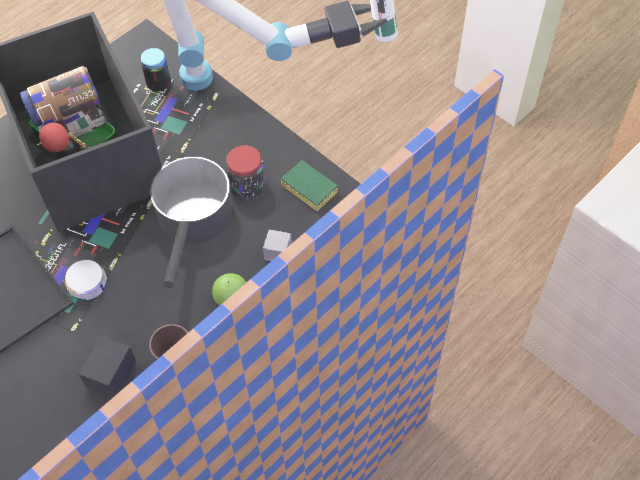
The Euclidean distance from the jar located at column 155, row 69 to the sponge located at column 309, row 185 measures 1.6 feet.
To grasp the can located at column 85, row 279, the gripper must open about 0.3 feet.
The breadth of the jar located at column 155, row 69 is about 0.2 feet.
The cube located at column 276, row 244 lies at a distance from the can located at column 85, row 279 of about 1.3 feet.
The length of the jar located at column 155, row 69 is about 0.3 feet.
